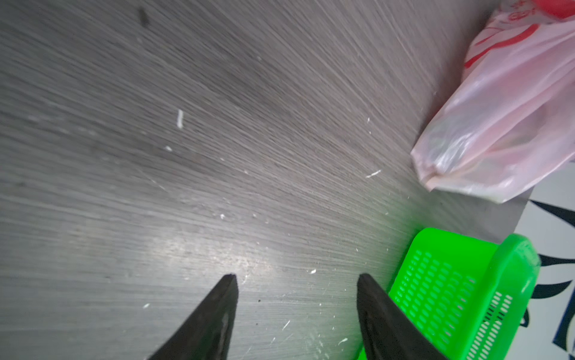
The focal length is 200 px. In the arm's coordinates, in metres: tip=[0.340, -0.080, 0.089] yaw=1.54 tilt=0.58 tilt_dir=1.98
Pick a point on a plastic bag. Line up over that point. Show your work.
Plastic bag: pixel (498, 138)
Going straight down, the gripper lands at: (244, 223)
Error right in the picture ≈ 0.273 m
Error up in the picture ≈ 0.054 m
Picture right, in the arm's axes = (cos(yaw), sin(yaw)) = (cos(1.54), sin(1.54)) = (0.031, 1.000)
Picture up, in the arm's axes = (-sin(yaw), cos(yaw)) = (-1.000, 0.031)
Move = error right * picture right + error up * picture up = 0.273 * (0.031, 1.000) + 0.054 * (-1.000, 0.031) = (-0.046, 0.275) m
New position = tip + move = (0.340, -0.080) + (-0.046, 0.275) = (0.294, 0.195) m
Distance to move = sqrt((-0.046)^2 + 0.275^2) = 0.279 m
Lined up to begin with (within 0.02 m)? 0.279 >= 0.02, so no
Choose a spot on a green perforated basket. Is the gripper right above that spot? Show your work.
Green perforated basket: pixel (462, 290)
Going straight down, the gripper lands at: (244, 223)
Error right in the picture ≈ 0.209 m
Error up in the picture ≈ -0.094 m
Picture right, in the arm's axes = (cos(yaw), sin(yaw)) = (cos(1.54), sin(1.54)) = (0.031, 1.000)
Picture up, in the arm's axes = (-sin(yaw), cos(yaw)) = (-1.000, 0.031)
Move = error right * picture right + error up * picture up = 0.209 * (0.031, 1.000) + (-0.094) * (-1.000, 0.031) = (0.100, 0.206) m
New position = tip + move = (0.340, -0.080) + (0.100, 0.206) = (0.440, 0.126) m
Distance to move = sqrt(0.100^2 + 0.206^2) = 0.229 m
Lined up (within 0.02 m)? 0.229 >= 0.02, so no
